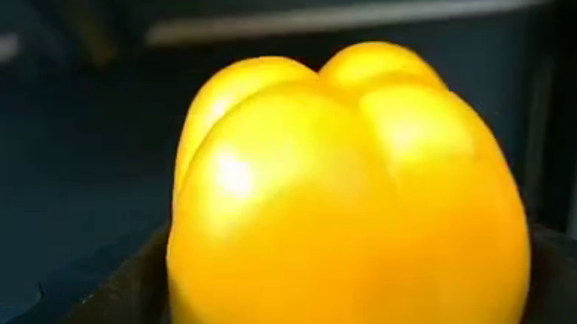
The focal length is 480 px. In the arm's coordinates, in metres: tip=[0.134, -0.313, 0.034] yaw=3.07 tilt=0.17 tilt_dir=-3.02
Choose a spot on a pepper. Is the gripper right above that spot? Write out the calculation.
Pepper: at (349, 242)
Going straight down, the gripper lands at: (352, 249)
Offset right in the picture ≈ -0.007 m
Offset up in the picture ≈ 0.015 m
Picture right, in the arm's axes = (cos(yaw), sin(yaw)) = (cos(3.07), sin(3.07)) = (-0.997, 0.072)
Picture up, in the arm's axes = (-sin(yaw), cos(yaw)) = (-0.072, -0.997)
Move = offset right * picture right + offset up * picture up = -0.007 * (-0.997, 0.072) + 0.015 * (-0.072, -0.997) = (0.006, -0.015) m
Goal = tip + move = (0.134, -0.313) + (0.006, -0.015) = (0.140, -0.328) m
Distance to move = sqrt(0.006^2 + (-0.015)^2) = 0.016 m
Lined up (within 0.02 m)? 0.016 < 0.02, so yes
